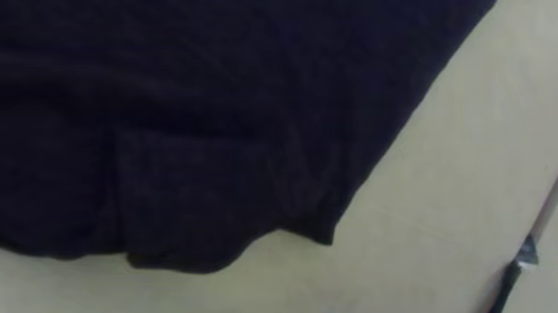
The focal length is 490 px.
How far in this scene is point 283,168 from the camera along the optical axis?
0.187m

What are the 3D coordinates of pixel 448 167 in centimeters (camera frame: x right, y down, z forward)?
(9.4, 0.3, 25.8)

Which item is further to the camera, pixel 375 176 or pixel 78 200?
pixel 375 176

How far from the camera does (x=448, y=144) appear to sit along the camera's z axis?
256mm

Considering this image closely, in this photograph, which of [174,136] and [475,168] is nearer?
[174,136]

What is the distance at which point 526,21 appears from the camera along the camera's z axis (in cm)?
29.9

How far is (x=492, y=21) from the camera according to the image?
0.906 ft

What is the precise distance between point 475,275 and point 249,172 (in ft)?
0.598

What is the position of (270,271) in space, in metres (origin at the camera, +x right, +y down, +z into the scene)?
(-0.003, 0.048, 0.202)

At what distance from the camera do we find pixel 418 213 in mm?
248

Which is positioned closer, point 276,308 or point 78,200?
point 78,200

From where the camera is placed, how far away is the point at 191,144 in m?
0.168

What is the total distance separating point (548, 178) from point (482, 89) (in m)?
0.109

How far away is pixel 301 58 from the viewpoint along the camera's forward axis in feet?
0.658

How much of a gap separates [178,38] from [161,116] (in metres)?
0.030

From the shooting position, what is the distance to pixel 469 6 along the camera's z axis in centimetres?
25.0

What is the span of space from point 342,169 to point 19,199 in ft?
0.430

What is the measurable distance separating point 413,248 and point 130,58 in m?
0.169

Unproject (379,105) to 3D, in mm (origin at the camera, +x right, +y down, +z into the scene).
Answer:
(46, -24, 219)

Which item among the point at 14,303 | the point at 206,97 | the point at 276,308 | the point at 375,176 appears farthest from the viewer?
the point at 375,176

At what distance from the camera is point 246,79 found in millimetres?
189

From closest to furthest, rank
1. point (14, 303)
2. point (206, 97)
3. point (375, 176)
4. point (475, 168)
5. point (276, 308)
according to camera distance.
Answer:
1. point (14, 303)
2. point (206, 97)
3. point (276, 308)
4. point (375, 176)
5. point (475, 168)

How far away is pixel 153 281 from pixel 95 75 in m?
0.080
